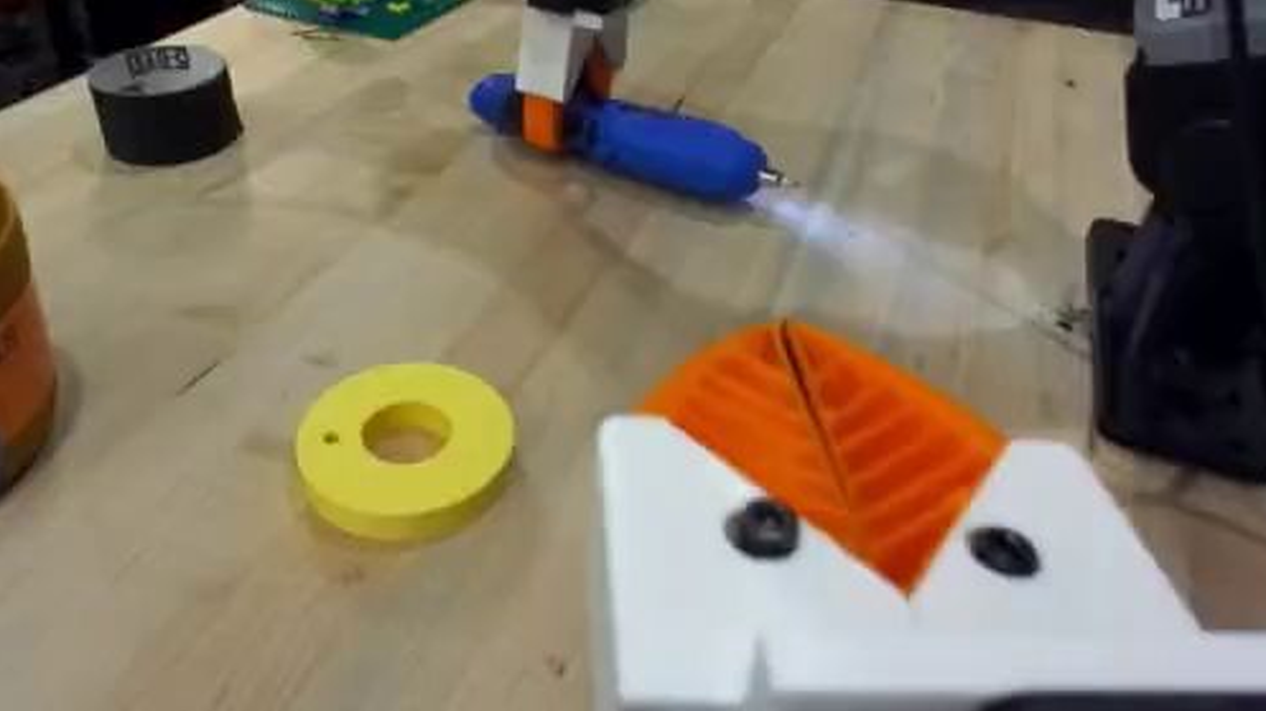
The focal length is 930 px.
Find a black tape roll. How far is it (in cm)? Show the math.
Position in the image: (164, 93)
Endpoints: (100, 120), (231, 87)
Apparent size = √((231 - 100)² + (120 - 87)²) = 135 px
Actual size ≈ 8.2 cm
Distance = focal length · actual size / apparent size = 930 · 8.2 / 135 = 56.5 cm
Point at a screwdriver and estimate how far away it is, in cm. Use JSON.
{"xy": [673, 151], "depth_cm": 55.5}
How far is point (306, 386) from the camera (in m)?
0.425
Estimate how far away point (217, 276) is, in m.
0.492
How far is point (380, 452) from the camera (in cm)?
38.8
